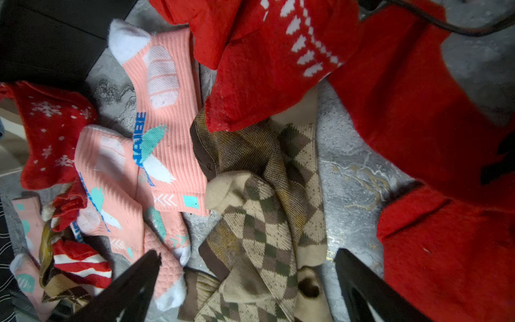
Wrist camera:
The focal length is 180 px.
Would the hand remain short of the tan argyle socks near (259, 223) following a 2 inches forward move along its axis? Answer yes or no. Yes
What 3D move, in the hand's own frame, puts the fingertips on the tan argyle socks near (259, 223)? 0.3 inches right, then 1.4 inches down, then 2.4 inches forward
